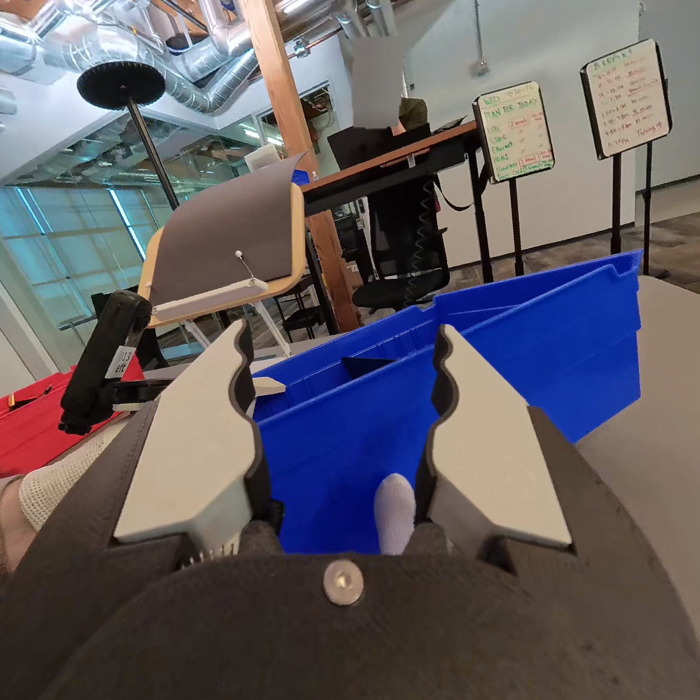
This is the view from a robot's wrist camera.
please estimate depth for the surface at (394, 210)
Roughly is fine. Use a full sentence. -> The camera sees the surface at (394, 210) at a depth of 84 inches.
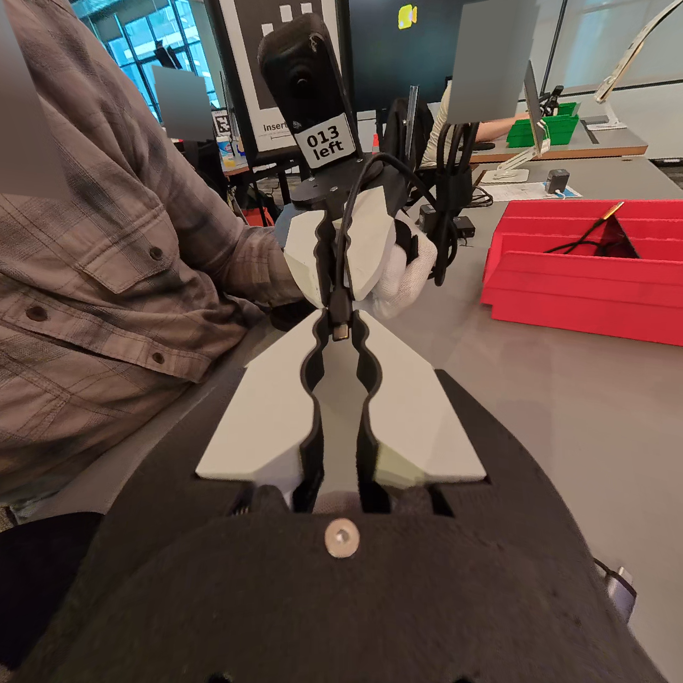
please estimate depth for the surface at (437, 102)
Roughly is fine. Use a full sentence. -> The camera sees the surface at (437, 102) at a depth of 121 inches.
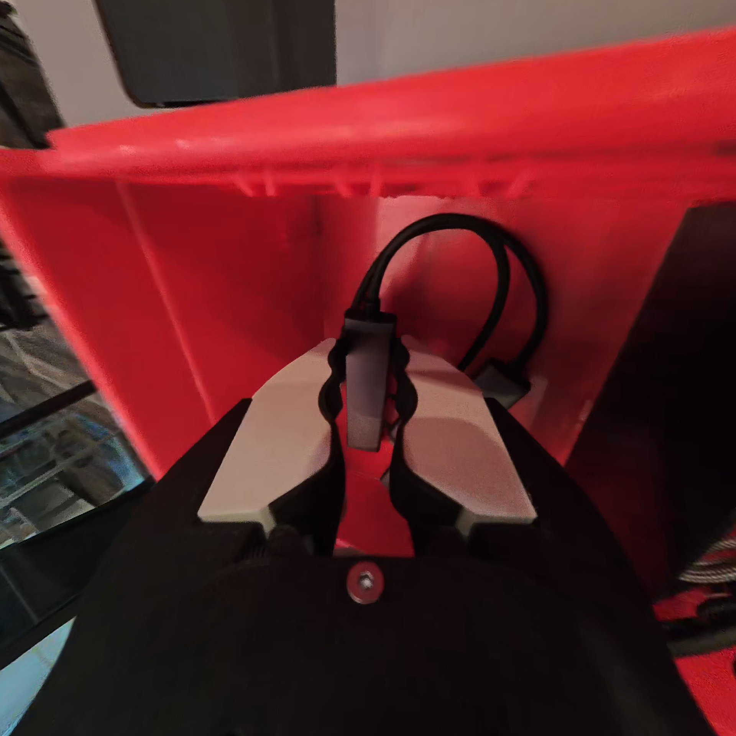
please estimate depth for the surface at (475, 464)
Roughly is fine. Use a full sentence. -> The camera sees the surface at (475, 464) at a depth of 3 inches.
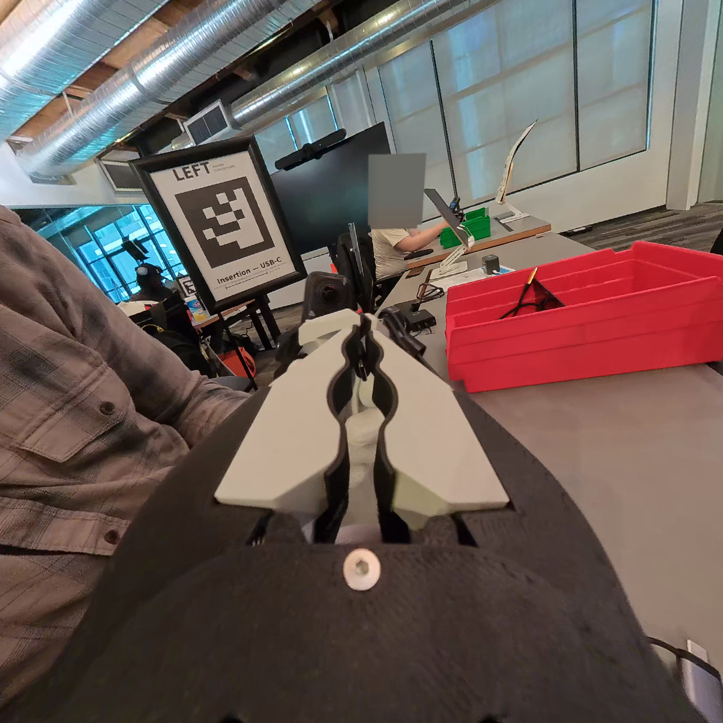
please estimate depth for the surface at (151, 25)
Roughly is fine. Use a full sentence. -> The camera sees the surface at (151, 25) at a depth of 115 inches.
